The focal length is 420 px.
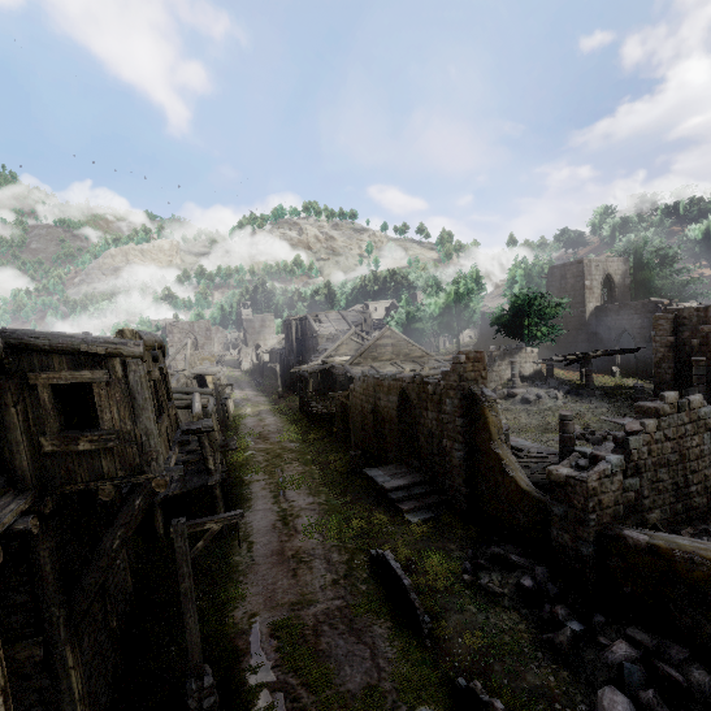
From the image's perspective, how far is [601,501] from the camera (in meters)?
11.7

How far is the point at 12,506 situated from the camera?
648 cm

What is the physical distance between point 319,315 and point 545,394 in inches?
1321

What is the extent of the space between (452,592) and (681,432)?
28.8ft

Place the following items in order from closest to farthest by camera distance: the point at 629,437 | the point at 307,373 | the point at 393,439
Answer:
1. the point at 629,437
2. the point at 393,439
3. the point at 307,373

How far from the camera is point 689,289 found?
6467 centimetres

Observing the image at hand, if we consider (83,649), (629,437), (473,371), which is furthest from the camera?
(473,371)

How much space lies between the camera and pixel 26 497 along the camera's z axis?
270 inches

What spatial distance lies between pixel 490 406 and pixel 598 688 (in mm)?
8673

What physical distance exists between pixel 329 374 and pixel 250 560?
26.2m

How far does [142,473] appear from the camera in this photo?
26.7ft

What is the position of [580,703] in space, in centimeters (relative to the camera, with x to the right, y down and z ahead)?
(501, 782, 926)

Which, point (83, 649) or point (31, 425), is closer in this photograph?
point (31, 425)

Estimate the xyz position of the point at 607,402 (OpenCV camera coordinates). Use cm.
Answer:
(1748, 334, 2987)

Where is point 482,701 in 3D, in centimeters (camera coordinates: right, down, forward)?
(266, 729, 859)

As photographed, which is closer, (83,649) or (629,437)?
(83,649)

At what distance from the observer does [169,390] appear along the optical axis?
1194 cm

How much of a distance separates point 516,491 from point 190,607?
10902mm

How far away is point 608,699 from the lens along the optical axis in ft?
29.4

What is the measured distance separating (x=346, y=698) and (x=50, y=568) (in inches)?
276

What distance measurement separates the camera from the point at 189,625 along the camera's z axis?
28.4 feet

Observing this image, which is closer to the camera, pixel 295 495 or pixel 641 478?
pixel 641 478

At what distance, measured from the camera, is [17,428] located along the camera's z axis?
718 cm
